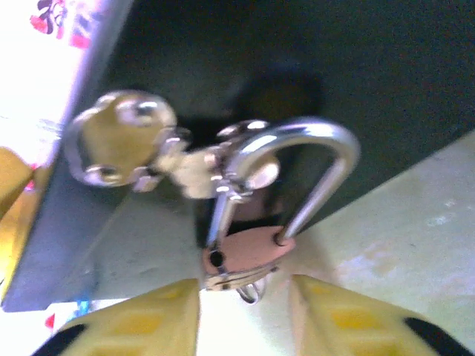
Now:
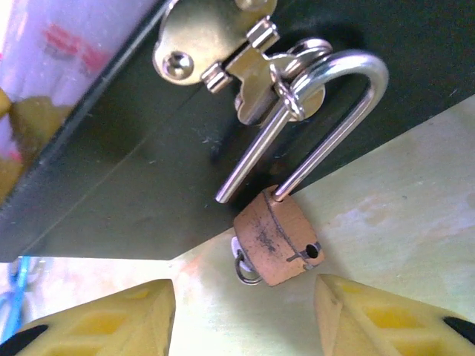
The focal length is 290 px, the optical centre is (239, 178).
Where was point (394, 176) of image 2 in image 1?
[400, 220]
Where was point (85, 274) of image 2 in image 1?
hidden
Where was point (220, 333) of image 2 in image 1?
out of view
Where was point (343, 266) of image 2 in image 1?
hidden
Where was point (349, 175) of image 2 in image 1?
[353, 217]
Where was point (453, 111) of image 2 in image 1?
[463, 145]
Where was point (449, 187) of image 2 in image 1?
[462, 237]
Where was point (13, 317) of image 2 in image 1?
hidden
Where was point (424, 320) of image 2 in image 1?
on the gripper
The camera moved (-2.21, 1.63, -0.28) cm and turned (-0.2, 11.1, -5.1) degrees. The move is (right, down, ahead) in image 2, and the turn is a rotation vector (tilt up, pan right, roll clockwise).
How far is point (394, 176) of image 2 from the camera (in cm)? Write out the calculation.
In image 1: (400, 220)
Lens distortion: small
Without the rotation = (400, 220) rotated by (0.2, -11.1, 5.1) degrees = (329, 226)
Shift in x = 329 - 394 = -65 px
Pixels from centre = 329 - 239 = 90 px
Depth = (focal length · move right - pixels from centre · move ahead) / shift = (290 · (-2.21) - 90 · (-0.28)) / (-65) = (-640.9 - (-25.2)) / (-65) = -615.7 / (-65) = 9.5 cm
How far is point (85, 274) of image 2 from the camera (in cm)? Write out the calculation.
In image 1: hidden, so can't triangulate
Depth by eye ≈ 21.6 cm
